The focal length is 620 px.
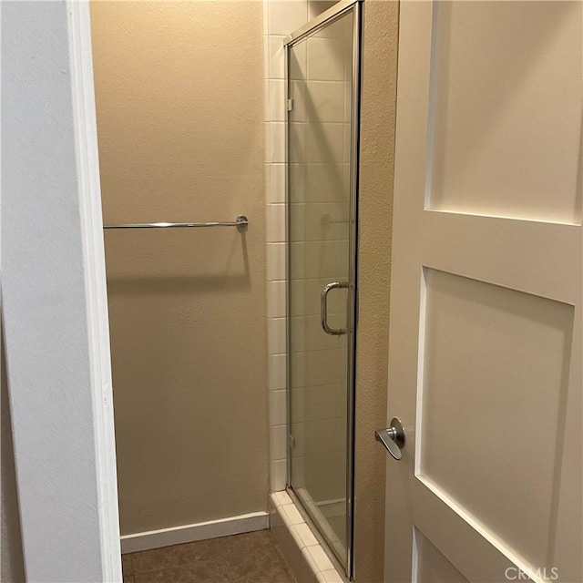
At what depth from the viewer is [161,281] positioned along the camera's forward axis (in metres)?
2.25

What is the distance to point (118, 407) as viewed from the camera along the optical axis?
229 centimetres

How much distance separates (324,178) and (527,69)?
1.10 m

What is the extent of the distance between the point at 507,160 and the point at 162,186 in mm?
1506

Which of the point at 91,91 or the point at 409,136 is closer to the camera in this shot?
the point at 91,91

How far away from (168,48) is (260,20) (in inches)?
13.2

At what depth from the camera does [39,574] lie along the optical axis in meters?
0.49

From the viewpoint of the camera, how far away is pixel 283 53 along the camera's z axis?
86.2 inches

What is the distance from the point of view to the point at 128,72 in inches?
82.0

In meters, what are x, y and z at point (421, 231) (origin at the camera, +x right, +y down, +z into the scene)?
(0.24, -0.11, 1.15)

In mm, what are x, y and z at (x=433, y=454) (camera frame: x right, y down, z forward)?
(268, 308, 1173)

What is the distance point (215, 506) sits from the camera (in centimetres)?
248

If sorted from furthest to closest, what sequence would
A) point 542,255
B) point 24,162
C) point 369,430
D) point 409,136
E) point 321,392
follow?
point 321,392 → point 369,430 → point 409,136 → point 542,255 → point 24,162

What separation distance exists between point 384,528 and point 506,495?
587mm

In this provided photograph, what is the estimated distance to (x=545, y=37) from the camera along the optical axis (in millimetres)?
834

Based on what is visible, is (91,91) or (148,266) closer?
(91,91)

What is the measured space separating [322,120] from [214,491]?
1.49 m

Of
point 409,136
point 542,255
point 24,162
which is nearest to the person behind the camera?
point 24,162

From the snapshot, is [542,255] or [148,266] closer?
[542,255]

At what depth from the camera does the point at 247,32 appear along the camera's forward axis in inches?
85.1

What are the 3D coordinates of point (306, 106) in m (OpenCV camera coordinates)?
(0.05, -0.62, 2.06)

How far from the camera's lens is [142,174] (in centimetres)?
216

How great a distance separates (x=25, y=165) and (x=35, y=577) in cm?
32
